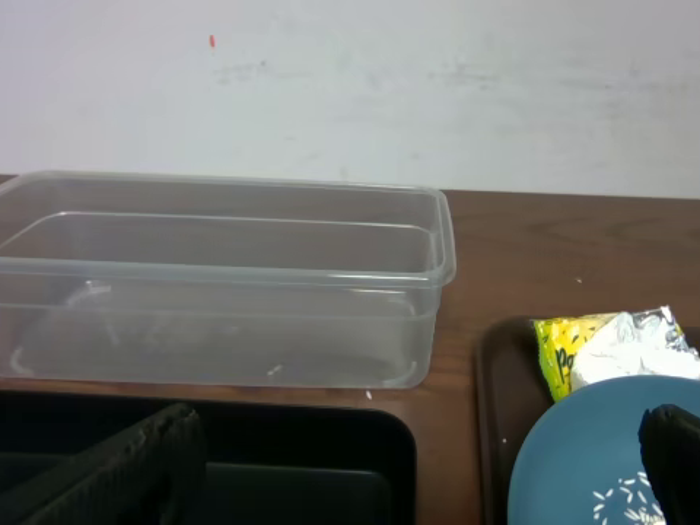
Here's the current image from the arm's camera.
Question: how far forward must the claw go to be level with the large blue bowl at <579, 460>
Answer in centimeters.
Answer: ~11.3 centimeters

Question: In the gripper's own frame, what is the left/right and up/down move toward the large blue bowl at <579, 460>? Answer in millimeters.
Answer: 86 millimeters right and 137 millimeters down

